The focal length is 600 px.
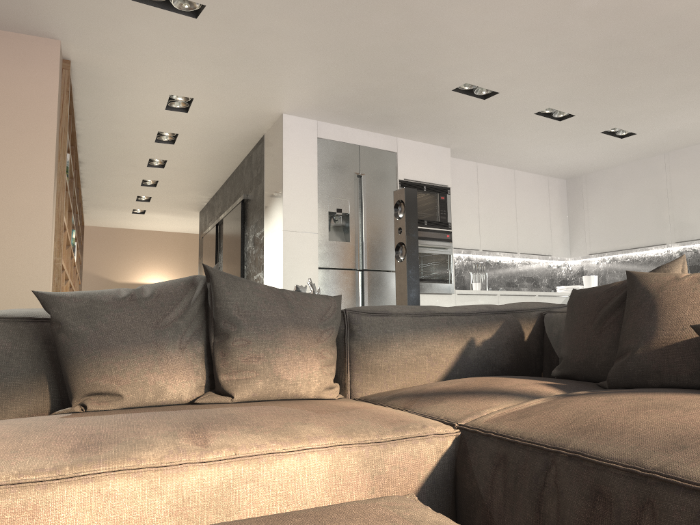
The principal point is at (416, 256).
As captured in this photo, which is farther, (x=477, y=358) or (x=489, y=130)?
(x=489, y=130)

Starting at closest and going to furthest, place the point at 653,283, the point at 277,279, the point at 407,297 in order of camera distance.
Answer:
the point at 653,283, the point at 407,297, the point at 277,279

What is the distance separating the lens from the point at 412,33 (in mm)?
3887

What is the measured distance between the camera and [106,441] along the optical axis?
113 centimetres

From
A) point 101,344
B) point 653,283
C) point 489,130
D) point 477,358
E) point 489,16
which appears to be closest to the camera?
point 101,344

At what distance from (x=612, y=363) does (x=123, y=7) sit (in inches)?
132

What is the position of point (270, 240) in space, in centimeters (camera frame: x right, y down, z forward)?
(-132, -14, 545)

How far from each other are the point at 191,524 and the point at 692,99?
5267 mm

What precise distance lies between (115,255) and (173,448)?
10460mm

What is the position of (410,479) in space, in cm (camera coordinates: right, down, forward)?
(-1, 47, 126)

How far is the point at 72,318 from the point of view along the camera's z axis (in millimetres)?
1522

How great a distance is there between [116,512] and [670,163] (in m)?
6.77

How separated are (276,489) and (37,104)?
143 inches

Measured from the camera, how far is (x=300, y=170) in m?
5.27

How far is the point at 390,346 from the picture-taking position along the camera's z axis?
6.74 ft

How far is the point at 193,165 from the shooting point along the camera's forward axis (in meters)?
6.77

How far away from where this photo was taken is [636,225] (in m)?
7.01

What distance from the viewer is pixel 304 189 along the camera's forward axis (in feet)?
17.3

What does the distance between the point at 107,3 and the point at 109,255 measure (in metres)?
7.90

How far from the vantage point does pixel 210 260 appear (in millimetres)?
8057

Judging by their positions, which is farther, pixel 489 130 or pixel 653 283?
pixel 489 130

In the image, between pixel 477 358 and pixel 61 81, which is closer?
pixel 477 358

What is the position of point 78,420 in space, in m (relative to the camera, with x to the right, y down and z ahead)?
(-0.72, 0.35, 1.28)
